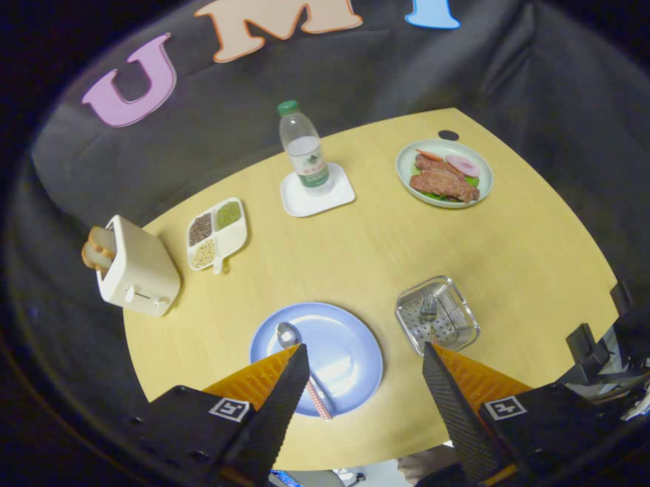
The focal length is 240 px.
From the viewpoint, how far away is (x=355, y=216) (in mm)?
457

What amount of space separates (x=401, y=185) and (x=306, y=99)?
391 millimetres

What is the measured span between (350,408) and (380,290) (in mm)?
217

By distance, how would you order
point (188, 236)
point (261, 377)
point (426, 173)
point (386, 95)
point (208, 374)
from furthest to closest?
point (386, 95) → point (188, 236) → point (426, 173) → point (208, 374) → point (261, 377)

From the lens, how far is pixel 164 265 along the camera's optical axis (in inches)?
16.48

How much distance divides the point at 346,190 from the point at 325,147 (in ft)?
0.651

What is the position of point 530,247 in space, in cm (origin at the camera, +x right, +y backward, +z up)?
(37.0, -32.9, -0.2)

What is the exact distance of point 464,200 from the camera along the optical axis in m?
0.385

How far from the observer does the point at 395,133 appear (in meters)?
0.574

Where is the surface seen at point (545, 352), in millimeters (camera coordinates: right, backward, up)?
(339, -225, -200)

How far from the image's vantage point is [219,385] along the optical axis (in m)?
0.087

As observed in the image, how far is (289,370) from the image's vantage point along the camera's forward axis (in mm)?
107

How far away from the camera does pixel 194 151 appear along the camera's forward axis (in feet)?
1.961

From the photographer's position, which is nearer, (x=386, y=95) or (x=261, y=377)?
(x=261, y=377)

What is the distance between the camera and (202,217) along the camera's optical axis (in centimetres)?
51.7

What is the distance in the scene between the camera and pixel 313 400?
0.908 ft

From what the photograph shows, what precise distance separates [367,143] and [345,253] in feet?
1.166

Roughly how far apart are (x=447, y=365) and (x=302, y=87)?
0.701 m

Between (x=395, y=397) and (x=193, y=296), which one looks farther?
(x=193, y=296)

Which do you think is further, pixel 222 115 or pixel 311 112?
pixel 311 112

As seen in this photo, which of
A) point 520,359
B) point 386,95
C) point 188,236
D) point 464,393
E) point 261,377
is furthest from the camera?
point 386,95

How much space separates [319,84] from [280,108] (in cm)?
32.0

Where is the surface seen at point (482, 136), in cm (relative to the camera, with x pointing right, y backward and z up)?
(42.1, -51.6, 36.0)
